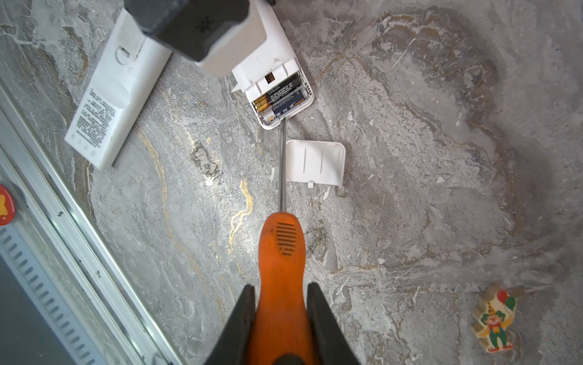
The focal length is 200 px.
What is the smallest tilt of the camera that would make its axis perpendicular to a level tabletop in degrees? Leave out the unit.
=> 9
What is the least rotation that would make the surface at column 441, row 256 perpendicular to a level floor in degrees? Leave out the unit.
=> 90
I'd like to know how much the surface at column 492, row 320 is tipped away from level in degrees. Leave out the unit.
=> 1
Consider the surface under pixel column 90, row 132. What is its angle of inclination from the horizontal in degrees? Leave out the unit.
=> 9
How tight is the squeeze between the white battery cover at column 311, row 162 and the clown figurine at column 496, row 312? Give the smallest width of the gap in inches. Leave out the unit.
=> 6.2
